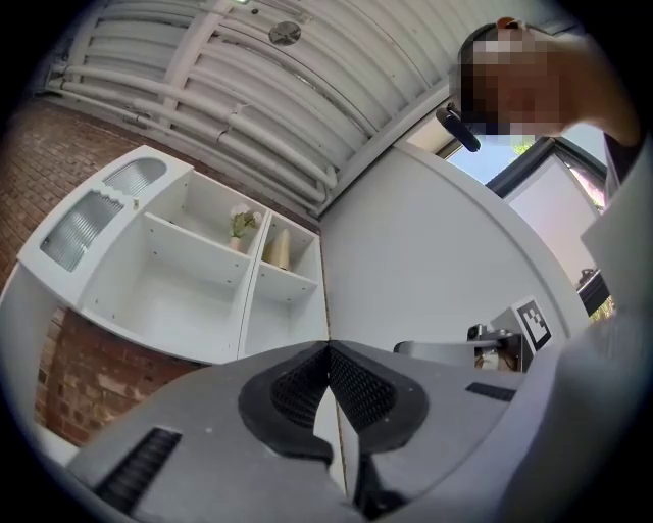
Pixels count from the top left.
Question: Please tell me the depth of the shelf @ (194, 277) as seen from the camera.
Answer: 0.518 meters

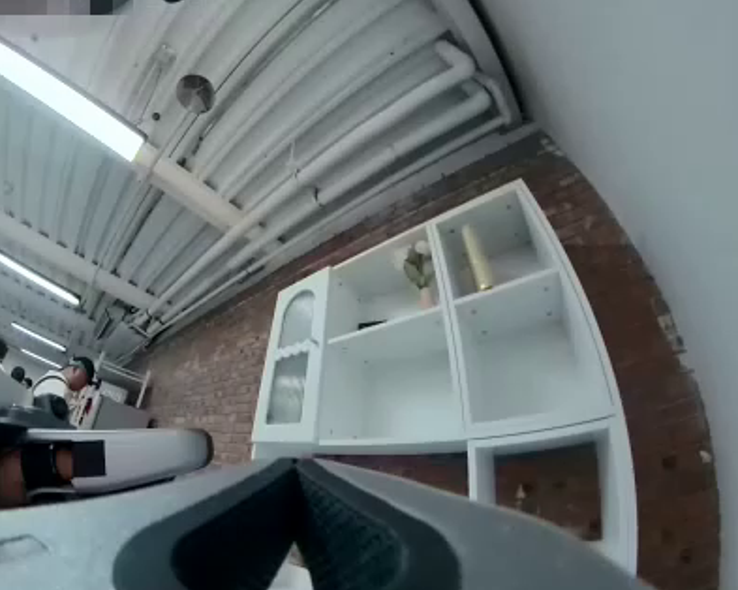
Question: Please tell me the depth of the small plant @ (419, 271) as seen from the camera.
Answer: 0.922 meters

